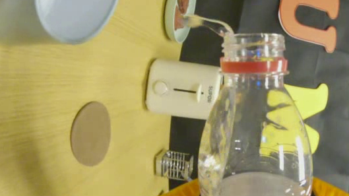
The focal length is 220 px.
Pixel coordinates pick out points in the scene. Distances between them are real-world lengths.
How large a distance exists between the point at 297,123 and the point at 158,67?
422 millimetres

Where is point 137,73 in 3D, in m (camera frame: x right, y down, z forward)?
(-0.079, -0.056, 0.447)

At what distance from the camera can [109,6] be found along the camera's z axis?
0.546 feet

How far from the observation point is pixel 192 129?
0.847m

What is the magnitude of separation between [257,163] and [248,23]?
835 millimetres

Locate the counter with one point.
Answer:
[27,157]

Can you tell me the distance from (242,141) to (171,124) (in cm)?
78.0

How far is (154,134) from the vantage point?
1.991 ft

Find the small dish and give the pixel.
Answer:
(179, 7)

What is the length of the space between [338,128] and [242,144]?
1.031 meters

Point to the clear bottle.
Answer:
(255, 157)

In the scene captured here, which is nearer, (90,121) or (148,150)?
(90,121)

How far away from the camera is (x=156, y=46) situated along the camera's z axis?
1.708ft

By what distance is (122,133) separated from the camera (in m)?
0.407

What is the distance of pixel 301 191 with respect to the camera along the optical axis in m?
0.080

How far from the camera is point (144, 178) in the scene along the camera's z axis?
535 millimetres

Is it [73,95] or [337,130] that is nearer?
[73,95]

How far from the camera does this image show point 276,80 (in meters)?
0.085

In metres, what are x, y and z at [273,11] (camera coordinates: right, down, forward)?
(0.385, -0.422, 0.769)

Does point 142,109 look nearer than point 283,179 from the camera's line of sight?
No
